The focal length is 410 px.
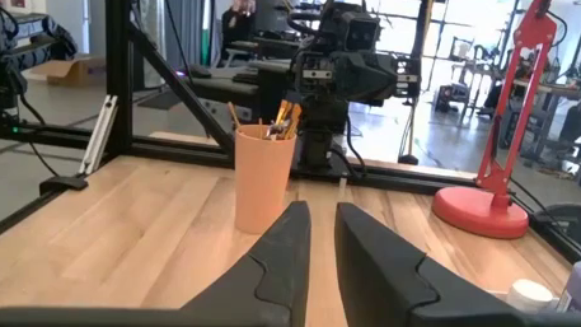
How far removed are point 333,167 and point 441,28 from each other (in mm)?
4913

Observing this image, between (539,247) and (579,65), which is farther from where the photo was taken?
(579,65)

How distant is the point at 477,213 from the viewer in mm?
630

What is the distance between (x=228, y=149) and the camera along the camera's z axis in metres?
0.75

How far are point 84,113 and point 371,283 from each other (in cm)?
434.1

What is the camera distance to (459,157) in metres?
4.07

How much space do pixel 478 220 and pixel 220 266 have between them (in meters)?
0.40

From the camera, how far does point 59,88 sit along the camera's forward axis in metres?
4.80

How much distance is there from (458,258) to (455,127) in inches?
194.52

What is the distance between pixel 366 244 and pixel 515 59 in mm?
632

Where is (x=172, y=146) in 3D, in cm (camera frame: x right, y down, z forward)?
(-22.4, -3.1, 78.1)

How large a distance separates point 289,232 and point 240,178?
0.43 metres

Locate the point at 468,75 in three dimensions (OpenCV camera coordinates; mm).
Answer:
(2202, -1085, 5104)

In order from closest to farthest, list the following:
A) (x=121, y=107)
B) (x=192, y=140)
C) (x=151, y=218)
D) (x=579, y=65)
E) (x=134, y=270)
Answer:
(x=134, y=270) < (x=151, y=218) < (x=121, y=107) < (x=192, y=140) < (x=579, y=65)

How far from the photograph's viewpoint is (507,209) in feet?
2.16

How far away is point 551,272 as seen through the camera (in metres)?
0.53

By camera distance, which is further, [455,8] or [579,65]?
[455,8]

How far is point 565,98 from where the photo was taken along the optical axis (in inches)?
173.15

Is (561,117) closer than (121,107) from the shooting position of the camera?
No

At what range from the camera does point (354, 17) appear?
1.860 ft

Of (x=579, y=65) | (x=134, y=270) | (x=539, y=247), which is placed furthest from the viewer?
(x=579, y=65)

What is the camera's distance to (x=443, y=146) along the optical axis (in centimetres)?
439.4

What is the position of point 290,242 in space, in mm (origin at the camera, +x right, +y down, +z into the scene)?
(0, 15, 79)
